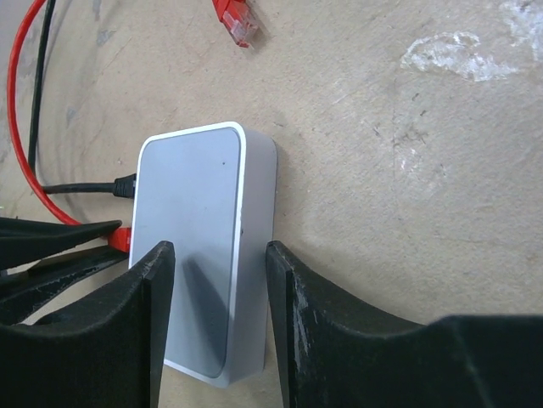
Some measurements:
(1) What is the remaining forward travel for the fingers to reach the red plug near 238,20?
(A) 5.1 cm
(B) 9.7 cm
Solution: B
